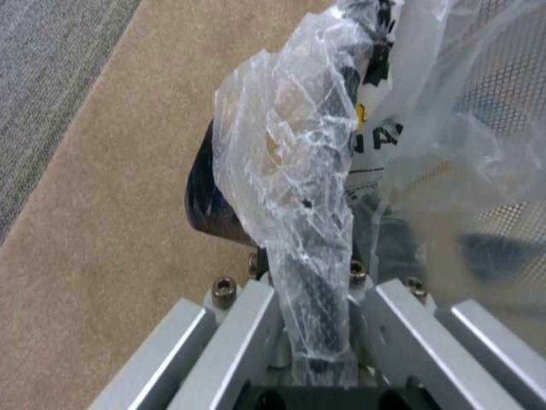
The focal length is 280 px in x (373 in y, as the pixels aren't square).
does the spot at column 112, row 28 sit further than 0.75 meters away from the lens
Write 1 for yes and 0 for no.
0
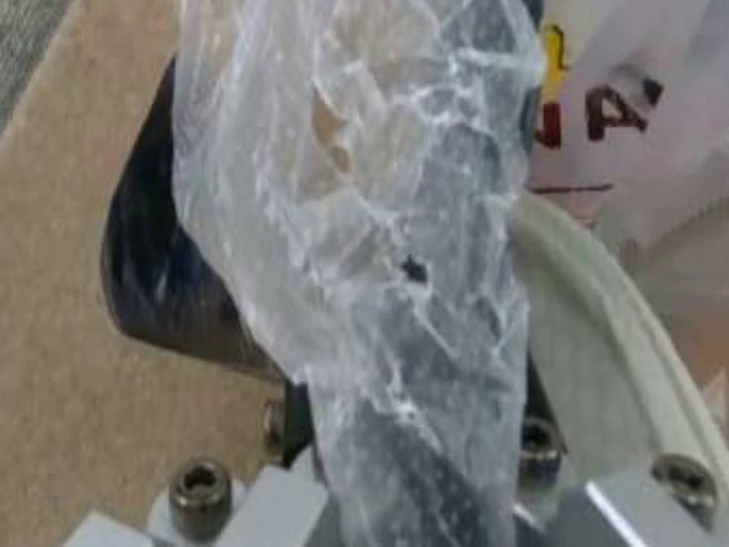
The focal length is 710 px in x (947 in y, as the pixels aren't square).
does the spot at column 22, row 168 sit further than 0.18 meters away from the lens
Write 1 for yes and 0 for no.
1
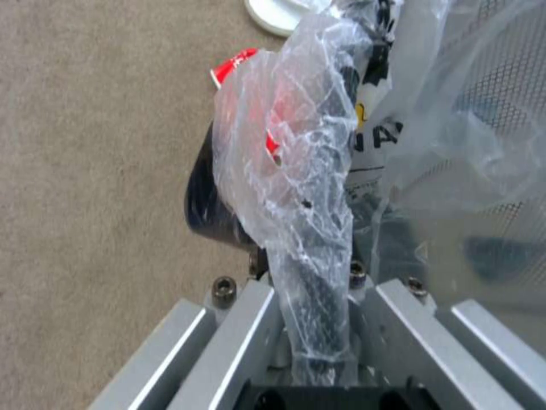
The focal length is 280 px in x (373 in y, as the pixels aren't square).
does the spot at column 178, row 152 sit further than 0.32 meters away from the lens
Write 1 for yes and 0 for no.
1
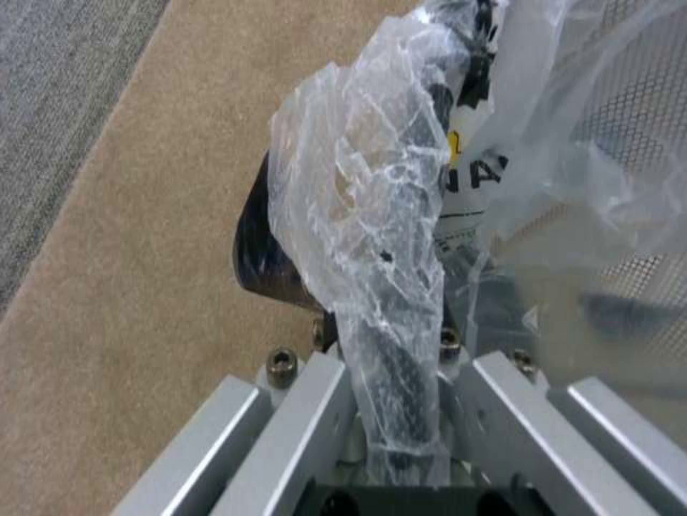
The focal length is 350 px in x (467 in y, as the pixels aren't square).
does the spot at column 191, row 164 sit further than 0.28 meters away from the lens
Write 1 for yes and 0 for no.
1
